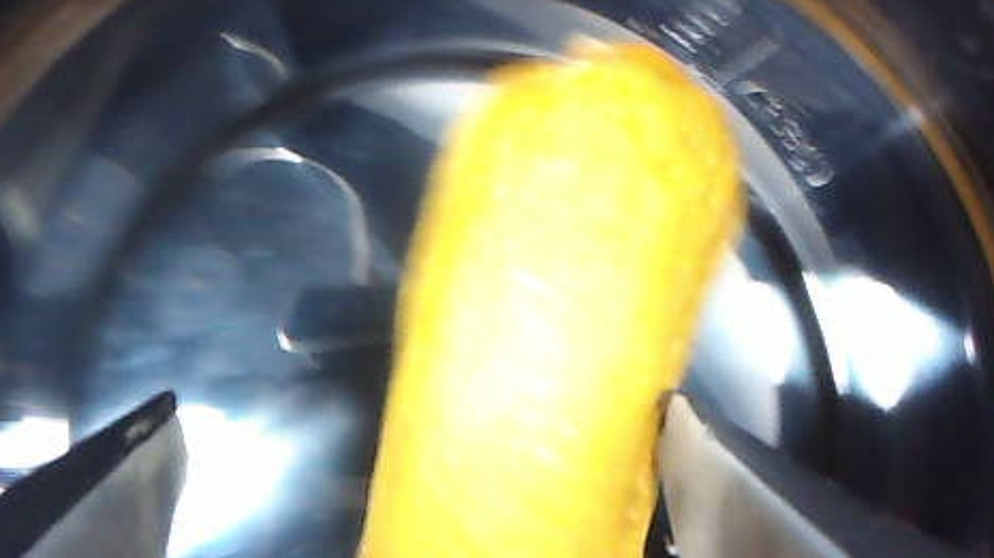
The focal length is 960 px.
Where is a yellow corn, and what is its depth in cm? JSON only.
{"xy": [550, 428], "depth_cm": 11.9}
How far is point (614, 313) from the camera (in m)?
0.122
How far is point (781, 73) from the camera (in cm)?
16.7
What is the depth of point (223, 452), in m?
0.164
